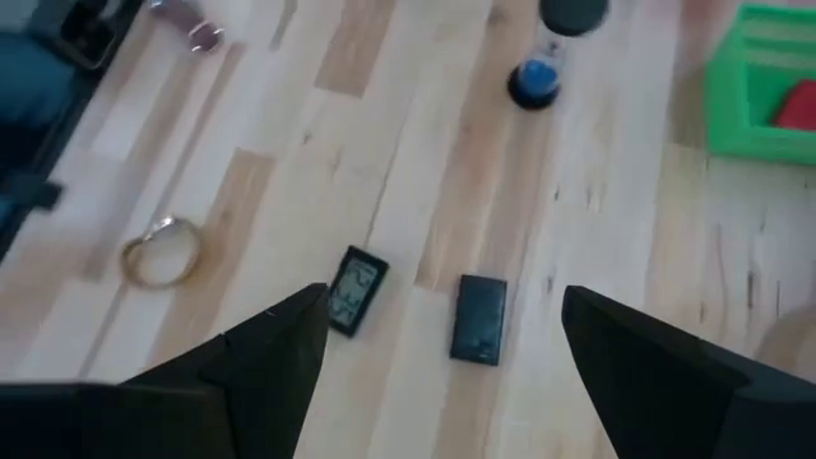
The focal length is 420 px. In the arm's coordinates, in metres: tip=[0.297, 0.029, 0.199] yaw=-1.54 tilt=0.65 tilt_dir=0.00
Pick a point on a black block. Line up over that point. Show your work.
Black block: pixel (481, 320)
Where the gripper would land: (418, 335)
Offset right in the image ≈ 0.045 m
Offset up in the image ≈ 0.010 m
Image right, in the arm's axes = (cos(yaw), sin(yaw)) = (cos(-1.54), sin(-1.54)) = (0.031, -1.000)
Image up, in the arm's axes = (-sin(yaw), cos(yaw)) = (1.000, 0.031)
Move = offset right × image right + offset up × image up = 0.045 × (0.031, -1.000) + 0.010 × (1.000, 0.031) = (0.011, -0.045) m
Target = tip + move = (0.297, 0.029) + (0.011, -0.045) = (0.308, -0.016) m
Distance to move = √(0.011² + (-0.045)²) = 0.046 m
Lined up already (within 0.02 m)? 0.046 ≥ 0.02, so no
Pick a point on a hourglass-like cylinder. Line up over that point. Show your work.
Hourglass-like cylinder: pixel (542, 64)
Where the gripper would land: (418, 335)
Offset right in the image ≈ 0.104 m
Offset up in the image ≈ 0.218 m
Image right, in the arm's axes = (cos(yaw), sin(yaw)) = (cos(-1.54), sin(-1.54)) = (0.031, -1.000)
Image up, in the arm's axes = (-sin(yaw), cos(yaw)) = (1.000, 0.031)
Move = offset right × image right + offset up × image up = 0.104 × (0.031, -1.000) + 0.218 × (1.000, 0.031) = (0.221, -0.097) m
Target = tip + move = (0.297, 0.029) + (0.221, -0.097) = (0.518, -0.068) m
Distance to move = √(0.221² + (-0.097)²) = 0.241 m
Lined up already (within 0.02 m)? 0.241 ≥ 0.02, so no
